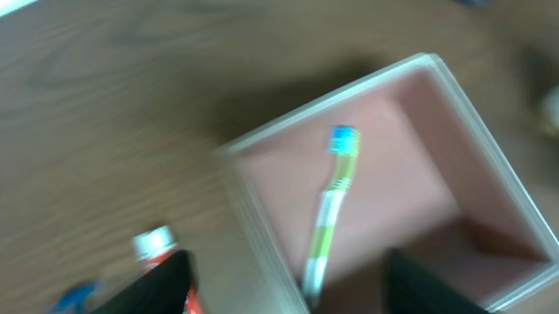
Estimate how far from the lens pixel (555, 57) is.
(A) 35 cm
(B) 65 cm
A
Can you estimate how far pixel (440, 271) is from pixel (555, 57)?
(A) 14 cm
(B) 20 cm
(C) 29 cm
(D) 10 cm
C
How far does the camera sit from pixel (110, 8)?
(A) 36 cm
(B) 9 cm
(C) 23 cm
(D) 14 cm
A
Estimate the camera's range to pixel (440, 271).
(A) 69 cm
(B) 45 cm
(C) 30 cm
C
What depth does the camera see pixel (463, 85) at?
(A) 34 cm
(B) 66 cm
A
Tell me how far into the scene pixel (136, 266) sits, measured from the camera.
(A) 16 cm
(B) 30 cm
B
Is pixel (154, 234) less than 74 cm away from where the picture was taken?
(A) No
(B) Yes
B
